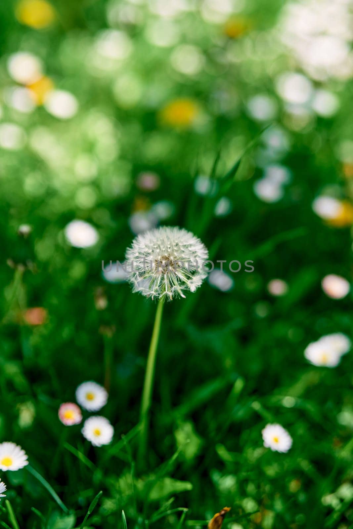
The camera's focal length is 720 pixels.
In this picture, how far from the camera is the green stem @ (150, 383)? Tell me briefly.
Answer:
412 mm from the camera.
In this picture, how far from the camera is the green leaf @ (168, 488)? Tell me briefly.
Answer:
405 mm from the camera.
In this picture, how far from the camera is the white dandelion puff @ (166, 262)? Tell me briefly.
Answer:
373 mm from the camera.
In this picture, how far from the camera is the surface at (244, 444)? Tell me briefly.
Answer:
445 mm from the camera.
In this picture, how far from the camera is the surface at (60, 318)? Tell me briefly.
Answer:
498 mm from the camera.
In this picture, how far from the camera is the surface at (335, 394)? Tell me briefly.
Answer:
488 mm from the camera.
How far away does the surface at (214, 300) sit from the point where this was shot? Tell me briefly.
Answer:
540 mm.
